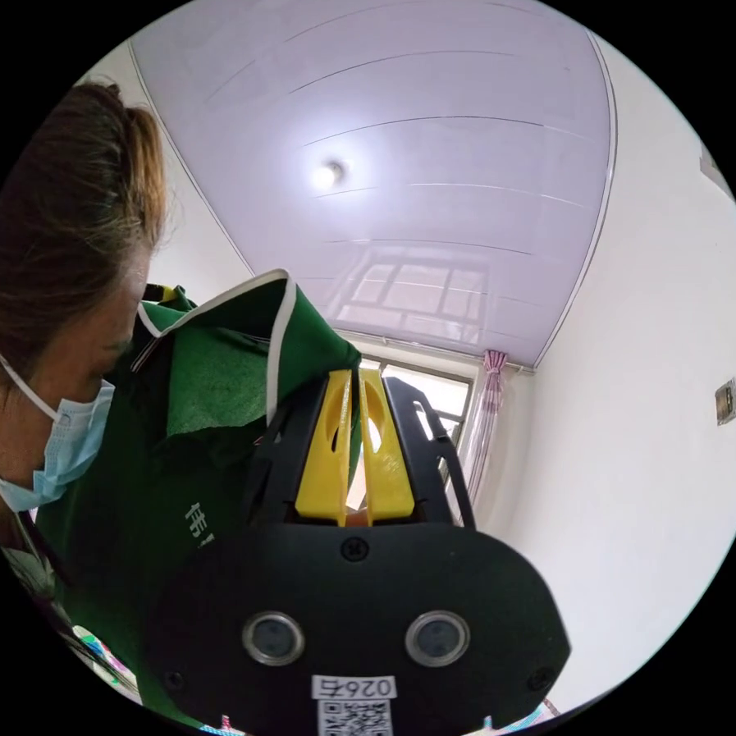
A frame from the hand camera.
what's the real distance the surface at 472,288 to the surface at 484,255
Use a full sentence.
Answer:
The vector from the surface at 472,288 to the surface at 484,255 has a length of 0.38 meters.
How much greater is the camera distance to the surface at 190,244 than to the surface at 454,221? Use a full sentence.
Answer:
Measured from the camera, the surface at 190,244 sits behind the surface at 454,221 by 0.74 meters.
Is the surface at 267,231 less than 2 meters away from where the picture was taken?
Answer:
No.
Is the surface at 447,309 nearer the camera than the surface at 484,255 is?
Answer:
No.
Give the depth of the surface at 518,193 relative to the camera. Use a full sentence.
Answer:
The surface at 518,193 has a depth from the camera of 1.06 meters.
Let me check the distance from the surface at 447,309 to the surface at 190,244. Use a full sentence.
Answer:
From the surface at 447,309 to the surface at 190,244 it is 3.28 meters.
